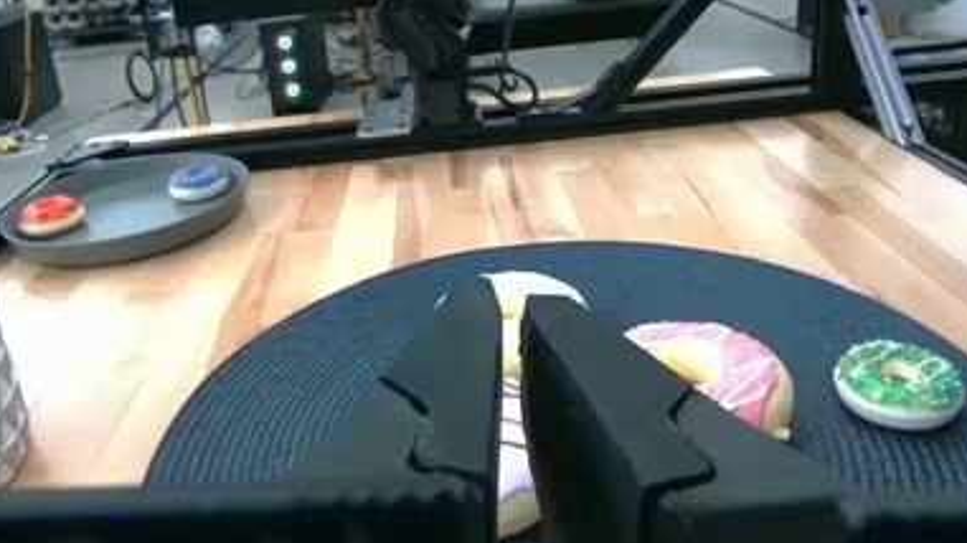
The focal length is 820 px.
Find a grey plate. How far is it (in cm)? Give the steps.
Pixel: (138, 227)
Edges: (4, 234), (245, 186)
Span in the image = sqrt((245 - 4)^2 + (234 - 186)^2) = 246 px
Actual span: about 18.5 cm
Distance from the camera = focal length * actual span / span in the image = 820 * 18.5 / 246 = 61.7 cm
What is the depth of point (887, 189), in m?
0.595
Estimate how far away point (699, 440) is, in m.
0.065
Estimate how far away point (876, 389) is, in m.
0.354
